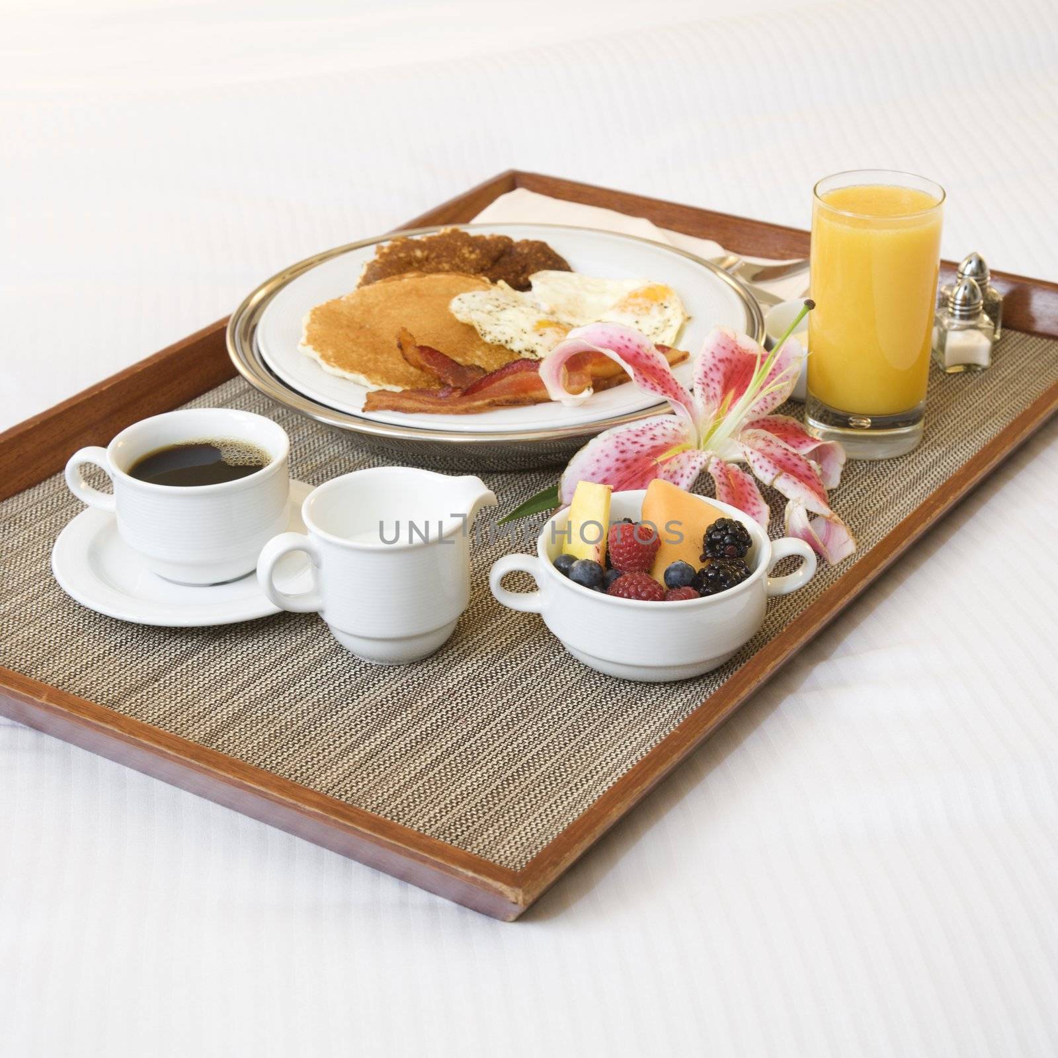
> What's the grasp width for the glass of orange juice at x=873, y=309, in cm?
6.1 cm
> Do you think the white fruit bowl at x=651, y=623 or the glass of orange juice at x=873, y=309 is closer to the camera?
the white fruit bowl
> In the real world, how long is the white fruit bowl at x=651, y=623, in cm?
13.6 cm
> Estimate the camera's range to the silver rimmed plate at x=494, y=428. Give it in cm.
105.7 cm
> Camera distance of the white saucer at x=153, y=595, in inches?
39.1 in
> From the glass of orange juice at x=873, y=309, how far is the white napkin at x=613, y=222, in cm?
33.4 cm
